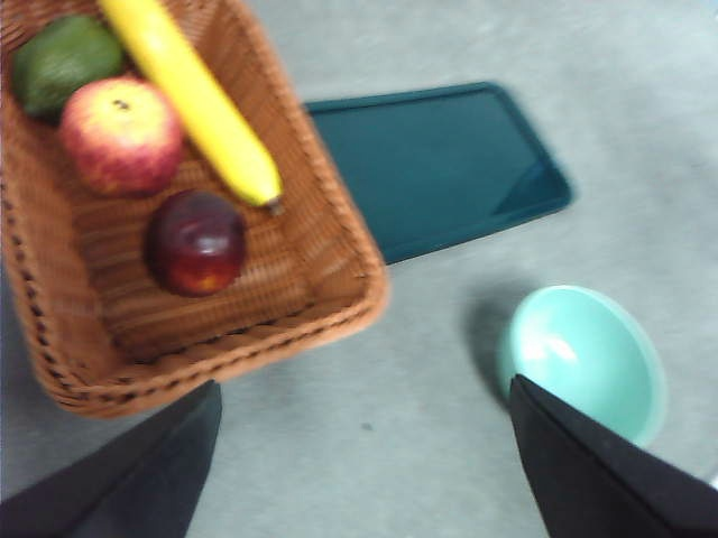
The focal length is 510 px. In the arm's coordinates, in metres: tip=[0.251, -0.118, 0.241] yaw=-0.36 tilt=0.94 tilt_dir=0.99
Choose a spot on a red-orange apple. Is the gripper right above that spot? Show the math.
Red-orange apple: at (121, 135)
Spot straight below the gripper: (263, 506)
Gap right in the picture ~ -0.111 m
Gap up in the picture ~ 0.184 m
Picture right, in the arm's axes = (cos(yaw), sin(yaw)) = (cos(-0.36), sin(-0.36)) = (0.936, -0.352)
Picture up, in the arm's axes = (-sin(yaw), cos(yaw)) = (0.352, 0.936)
Move = gap right * picture right + gap up * picture up = -0.111 * (0.936, -0.352) + 0.184 * (0.352, 0.936) = (-0.039, 0.211) m
Goal = tip + move = (0.251, -0.118) + (-0.039, 0.211) = (0.212, 0.093) m
Distance to move = sqrt((-0.039)**2 + 0.211**2) = 0.215 m
Lined up (within 0.02 m)? 0.215 >= 0.02, so no
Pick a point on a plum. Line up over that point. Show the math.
Plum: at (199, 240)
Spot straight below the gripper: (263, 506)
Gap right in the picture ~ -0.059 m
Gap up in the picture ~ 0.128 m
Picture right, in the arm's axes = (cos(yaw), sin(yaw)) = (cos(-0.36), sin(-0.36)) = (0.936, -0.352)
Picture up, in the arm's axes = (-sin(yaw), cos(yaw)) = (0.352, 0.936)
Move = gap right * picture right + gap up * picture up = -0.059 * (0.936, -0.352) + 0.128 * (0.352, 0.936) = (-0.010, 0.141) m
Goal = tip + move = (0.251, -0.118) + (-0.010, 0.141) = (0.241, 0.023) m
Distance to move = sqrt((-0.010)**2 + 0.141**2) = 0.141 m
Already lined up (within 0.02 m)? 0.141 >= 0.02, so no
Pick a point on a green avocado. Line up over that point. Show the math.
Green avocado: at (66, 58)
Spot straight below the gripper: (263, 506)
Gap right in the picture ~ -0.158 m
Gap up in the picture ~ 0.244 m
Picture right, in the arm's axes = (cos(yaw), sin(yaw)) = (cos(-0.36), sin(-0.36)) = (0.936, -0.352)
Picture up, in the arm's axes = (-sin(yaw), cos(yaw)) = (0.352, 0.936)
Move = gap right * picture right + gap up * picture up = -0.158 * (0.936, -0.352) + 0.244 * (0.352, 0.936) = (-0.062, 0.284) m
Goal = tip + move = (0.251, -0.118) + (-0.062, 0.284) = (0.189, 0.166) m
Distance to move = sqrt((-0.062)**2 + 0.284**2) = 0.291 m
Already lined up (within 0.02 m)? 0.291 >= 0.02, so no
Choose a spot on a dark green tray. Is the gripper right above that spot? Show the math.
Dark green tray: at (438, 168)
Spot straight below the gripper: (263, 506)
Gap right in the picture ~ 0.129 m
Gap up in the picture ~ 0.288 m
Picture right, in the arm's axes = (cos(yaw), sin(yaw)) = (cos(-0.36), sin(-0.36)) = (0.936, -0.352)
Picture up, in the arm's axes = (-sin(yaw), cos(yaw)) = (0.352, 0.936)
Move = gap right * picture right + gap up * picture up = 0.129 * (0.936, -0.352) + 0.288 * (0.352, 0.936) = (0.222, 0.224) m
Goal = tip + move = (0.251, -0.118) + (0.222, 0.224) = (0.473, 0.106) m
Distance to move = sqrt(0.222**2 + 0.224**2) = 0.315 m
Lined up (within 0.02 m)? 0.315 >= 0.02, so no
